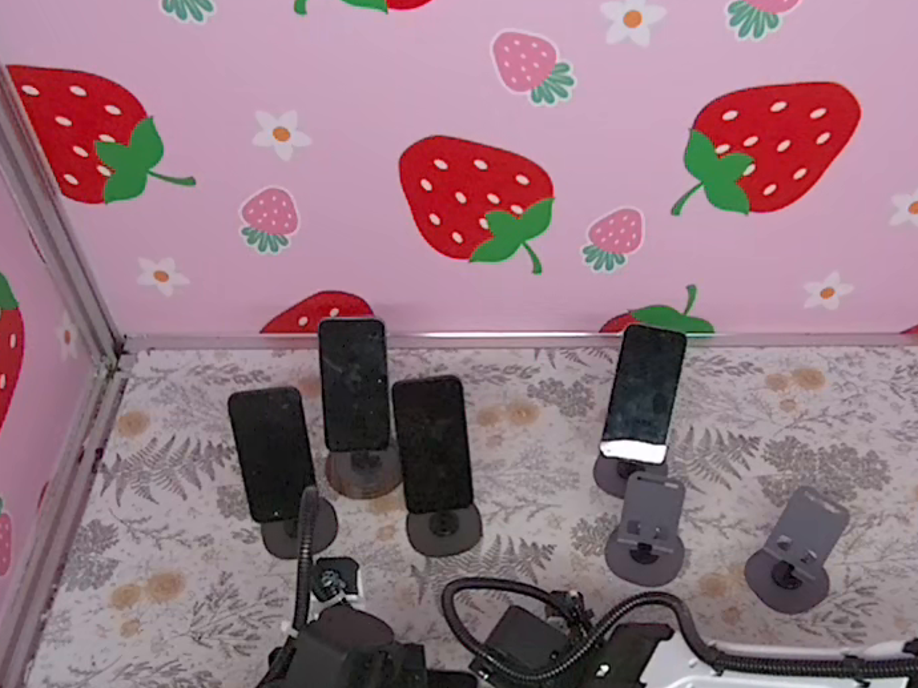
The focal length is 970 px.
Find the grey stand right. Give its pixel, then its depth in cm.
(812, 524), 95.1 cm
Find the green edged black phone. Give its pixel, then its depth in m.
(640, 418), 1.034 m
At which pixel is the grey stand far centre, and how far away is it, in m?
(611, 470), 1.106 m
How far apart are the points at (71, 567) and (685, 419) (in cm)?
70.7
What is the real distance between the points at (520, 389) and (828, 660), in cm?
68.5
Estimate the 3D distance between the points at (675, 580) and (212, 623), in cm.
47.8
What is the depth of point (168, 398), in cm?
117.5
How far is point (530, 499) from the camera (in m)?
1.087
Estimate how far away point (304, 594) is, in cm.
66.8
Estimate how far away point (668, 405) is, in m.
1.028
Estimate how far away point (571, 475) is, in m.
1.106
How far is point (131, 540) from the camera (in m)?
1.047
